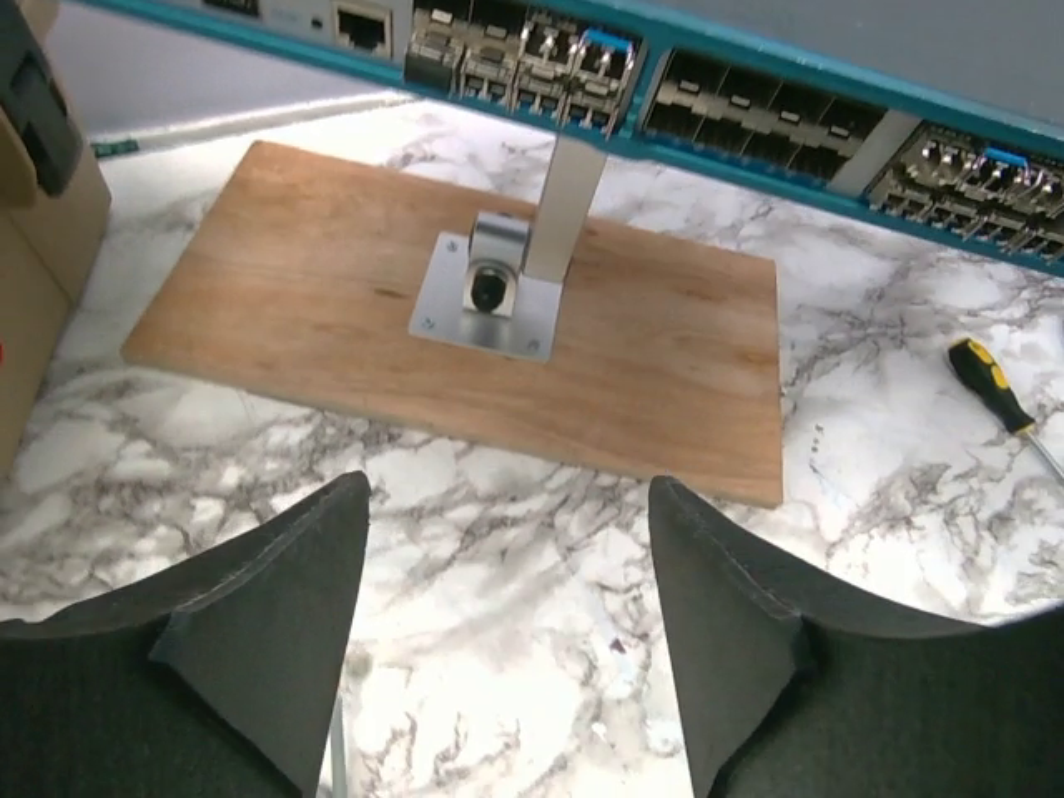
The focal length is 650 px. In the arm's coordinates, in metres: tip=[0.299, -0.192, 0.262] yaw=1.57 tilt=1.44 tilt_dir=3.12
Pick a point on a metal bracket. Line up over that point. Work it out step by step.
Metal bracket: pixel (489, 298)
Going straight down, the gripper lands at: (456, 682)
Error right in the picture ≈ 0.004 m
Error up in the picture ≈ 0.227 m
Picture right, in the arm's axes = (cos(yaw), sin(yaw)) = (cos(1.57), sin(1.57)) = (0.001, 1.000)
Picture up, in the arm's axes = (-sin(yaw), cos(yaw)) = (-1.000, 0.001)
Move = error right * picture right + error up * picture up = 0.004 * (0.001, 1.000) + 0.227 * (-1.000, 0.001) = (-0.227, 0.004) m
Target = tip + move = (0.299, -0.192) + (-0.227, 0.004) = (0.072, -0.188) m
Length of the move = sqrt((-0.227)^2 + 0.004^2) = 0.227 m
Lined up already (within 0.02 m)? 0.227 >= 0.02, so no
